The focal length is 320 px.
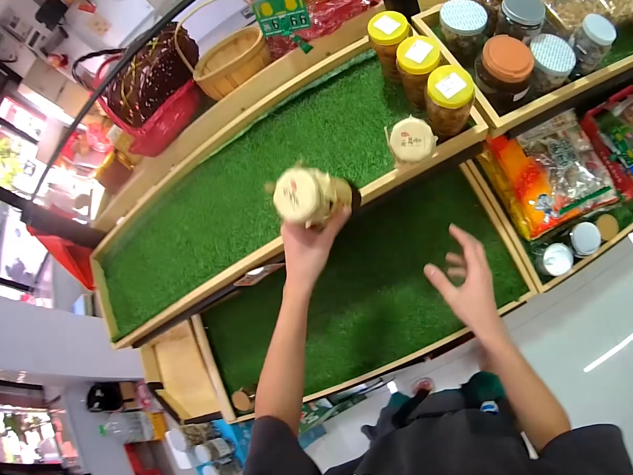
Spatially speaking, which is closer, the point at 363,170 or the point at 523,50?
the point at 523,50

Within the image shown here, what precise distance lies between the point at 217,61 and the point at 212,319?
960mm

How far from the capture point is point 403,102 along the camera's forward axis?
1.937 feet

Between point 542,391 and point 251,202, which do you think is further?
point 251,202

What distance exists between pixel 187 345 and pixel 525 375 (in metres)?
1.422

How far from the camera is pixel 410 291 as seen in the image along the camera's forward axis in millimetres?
916

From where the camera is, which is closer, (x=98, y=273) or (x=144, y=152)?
(x=144, y=152)

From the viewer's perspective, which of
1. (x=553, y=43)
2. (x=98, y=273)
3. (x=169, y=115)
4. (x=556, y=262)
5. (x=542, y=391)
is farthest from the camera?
(x=98, y=273)

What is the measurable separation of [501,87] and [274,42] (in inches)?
26.32

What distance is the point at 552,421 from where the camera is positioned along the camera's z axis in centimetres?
31.2

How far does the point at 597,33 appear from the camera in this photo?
323mm

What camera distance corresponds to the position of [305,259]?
0.450 metres

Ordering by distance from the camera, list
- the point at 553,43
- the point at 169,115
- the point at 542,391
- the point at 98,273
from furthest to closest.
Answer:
the point at 98,273, the point at 169,115, the point at 553,43, the point at 542,391

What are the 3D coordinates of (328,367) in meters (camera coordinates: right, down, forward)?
(0.027, 0.427, 1.008)

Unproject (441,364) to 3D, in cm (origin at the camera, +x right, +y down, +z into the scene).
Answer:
(65.0, 69.8, 155.6)

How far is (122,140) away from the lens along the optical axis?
99.4cm

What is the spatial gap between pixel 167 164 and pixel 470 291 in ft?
2.809

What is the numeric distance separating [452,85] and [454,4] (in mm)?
266

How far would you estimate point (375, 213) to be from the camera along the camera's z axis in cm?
90.0

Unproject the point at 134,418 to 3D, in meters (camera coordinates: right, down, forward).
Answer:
(-1.340, 1.231, 1.733)

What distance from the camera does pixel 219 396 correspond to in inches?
42.45

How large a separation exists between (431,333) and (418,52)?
78.8 cm

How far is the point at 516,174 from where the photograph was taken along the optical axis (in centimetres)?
75.9
